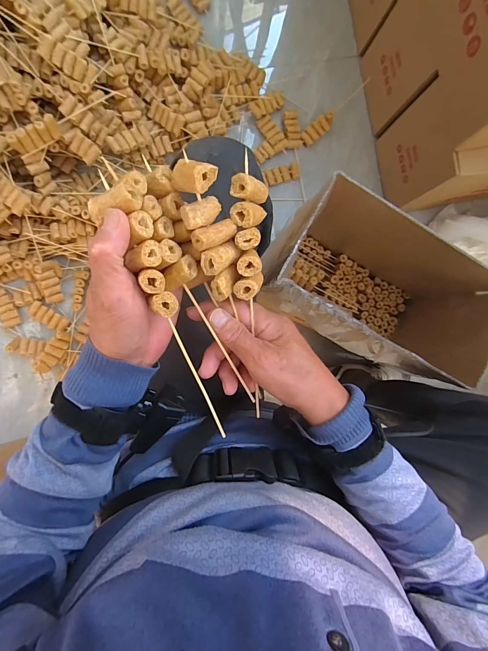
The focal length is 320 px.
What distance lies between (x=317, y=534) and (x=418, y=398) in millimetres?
414

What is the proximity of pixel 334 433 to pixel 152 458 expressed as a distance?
0.635 ft

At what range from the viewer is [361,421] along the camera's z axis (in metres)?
0.28

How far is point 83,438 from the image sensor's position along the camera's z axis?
0.27 metres

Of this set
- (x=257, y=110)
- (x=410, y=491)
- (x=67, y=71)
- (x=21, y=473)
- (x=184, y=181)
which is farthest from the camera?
(x=257, y=110)

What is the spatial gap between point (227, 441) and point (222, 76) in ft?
2.65

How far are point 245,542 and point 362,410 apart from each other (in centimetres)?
14.2

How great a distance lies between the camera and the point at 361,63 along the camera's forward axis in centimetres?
80.1

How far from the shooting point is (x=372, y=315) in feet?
2.63

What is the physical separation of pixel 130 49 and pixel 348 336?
2.407 feet

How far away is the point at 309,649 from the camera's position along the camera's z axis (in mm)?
169

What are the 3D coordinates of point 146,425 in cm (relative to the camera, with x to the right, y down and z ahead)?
(-9.4, 9.7, 30.8)

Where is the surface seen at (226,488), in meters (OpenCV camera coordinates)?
(-0.015, 0.141, 0.276)

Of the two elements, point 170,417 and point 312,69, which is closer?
point 170,417

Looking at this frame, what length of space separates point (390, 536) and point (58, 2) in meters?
0.98

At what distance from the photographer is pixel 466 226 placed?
77.6 cm

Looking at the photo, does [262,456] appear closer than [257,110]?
Yes

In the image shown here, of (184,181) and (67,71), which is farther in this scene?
(67,71)

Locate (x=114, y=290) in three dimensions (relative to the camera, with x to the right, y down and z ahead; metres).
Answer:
(-0.092, -0.025, 0.227)

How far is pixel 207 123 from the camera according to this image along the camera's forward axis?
720 mm

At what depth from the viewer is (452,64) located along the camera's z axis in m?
0.56

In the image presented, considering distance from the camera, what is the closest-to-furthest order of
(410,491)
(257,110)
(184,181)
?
(184,181), (410,491), (257,110)

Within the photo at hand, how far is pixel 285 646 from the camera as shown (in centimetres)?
17.1
